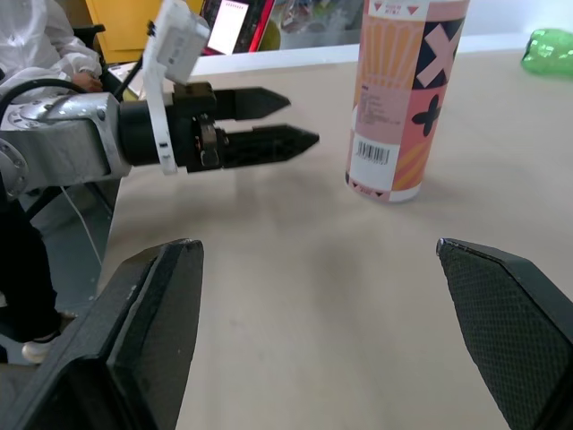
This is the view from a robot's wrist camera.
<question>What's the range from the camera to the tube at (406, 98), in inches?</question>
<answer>Approx. 9.5 inches</answer>
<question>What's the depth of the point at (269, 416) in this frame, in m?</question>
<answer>Approx. 0.164 meters</answer>
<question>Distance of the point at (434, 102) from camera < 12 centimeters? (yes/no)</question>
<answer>No</answer>
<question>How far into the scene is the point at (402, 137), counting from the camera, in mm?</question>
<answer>Approx. 259 millimeters</answer>
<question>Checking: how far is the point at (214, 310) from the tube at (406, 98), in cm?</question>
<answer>Approx. 19.1 centimeters</answer>
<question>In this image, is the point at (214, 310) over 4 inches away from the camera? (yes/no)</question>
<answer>Yes</answer>
